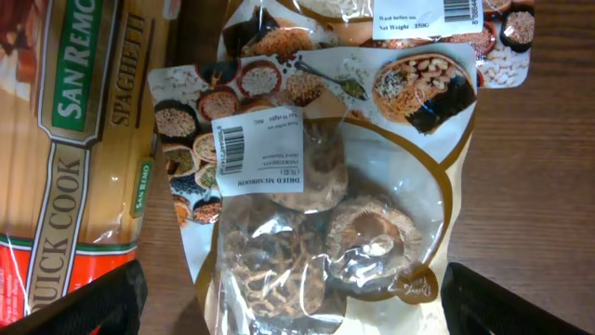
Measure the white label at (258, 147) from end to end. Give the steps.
Real size ~ 3.8 cm
Opposite edges: (256, 112), (261, 192)
Size in pixels = sqrt((261 - 256)**2 + (192 - 112)**2) = 80 px
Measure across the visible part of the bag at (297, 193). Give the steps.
Real size ~ 14.1 cm
Opposite edges: (174, 199), (459, 187)
Size in pixels = sqrt((459 - 174)**2 + (199 - 187)**2) = 285 px
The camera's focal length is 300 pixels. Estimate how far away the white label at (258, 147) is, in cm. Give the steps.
Depth = focal length * real size / size in pixels = 300 * 3.8 / 80 = 14.2 cm
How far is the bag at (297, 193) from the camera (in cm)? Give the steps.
Depth = focal length * real size / size in pixels = 300 * 14.1 / 285 = 14.8 cm
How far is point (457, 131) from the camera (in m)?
0.140
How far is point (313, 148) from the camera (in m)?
0.139
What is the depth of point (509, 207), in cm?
16.6
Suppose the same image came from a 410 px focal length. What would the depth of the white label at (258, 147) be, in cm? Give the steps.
Depth = focal length * real size / size in pixels = 410 * 3.8 / 80 = 19.5 cm
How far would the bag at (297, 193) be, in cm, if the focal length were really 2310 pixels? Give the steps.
Depth = focal length * real size / size in pixels = 2310 * 14.1 / 285 = 114.3 cm
